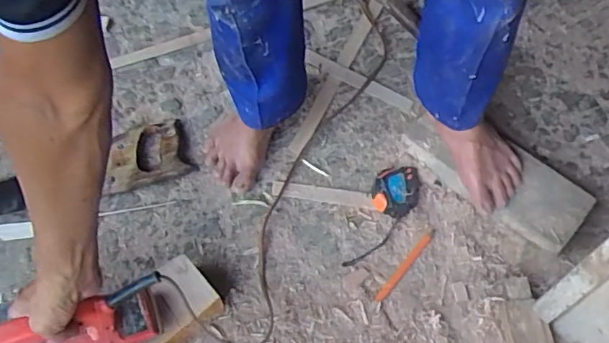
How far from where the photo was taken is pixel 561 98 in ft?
3.583

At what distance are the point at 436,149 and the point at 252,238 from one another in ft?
1.124

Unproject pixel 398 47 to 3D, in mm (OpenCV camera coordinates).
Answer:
(189, -250, 1138)

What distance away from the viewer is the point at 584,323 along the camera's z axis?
0.761 meters

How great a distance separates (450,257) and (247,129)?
1.352ft

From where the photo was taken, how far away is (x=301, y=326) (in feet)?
2.764

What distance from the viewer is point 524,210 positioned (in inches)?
35.20

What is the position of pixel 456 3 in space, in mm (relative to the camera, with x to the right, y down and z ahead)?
(185, -205, 689)

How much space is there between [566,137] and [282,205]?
1.782 ft

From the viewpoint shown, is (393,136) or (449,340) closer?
(449,340)

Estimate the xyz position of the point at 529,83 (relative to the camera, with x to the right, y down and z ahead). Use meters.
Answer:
(0.442, -0.173, 1.112)

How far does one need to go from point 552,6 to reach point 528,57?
159mm

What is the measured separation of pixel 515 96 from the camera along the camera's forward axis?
109.6 cm

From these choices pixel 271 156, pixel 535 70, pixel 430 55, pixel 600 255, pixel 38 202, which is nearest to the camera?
pixel 38 202

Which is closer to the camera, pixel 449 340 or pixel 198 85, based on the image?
pixel 449 340

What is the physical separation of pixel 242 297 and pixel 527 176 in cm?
49.6

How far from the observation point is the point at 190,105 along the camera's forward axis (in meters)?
1.066

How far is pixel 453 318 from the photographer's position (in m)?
0.854

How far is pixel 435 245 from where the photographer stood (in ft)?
3.031

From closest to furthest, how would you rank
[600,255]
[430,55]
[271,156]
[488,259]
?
[600,255] < [430,55] < [488,259] < [271,156]

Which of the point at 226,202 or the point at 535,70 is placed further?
the point at 535,70

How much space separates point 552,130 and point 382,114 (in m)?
0.316

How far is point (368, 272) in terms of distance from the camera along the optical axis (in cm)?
89.7
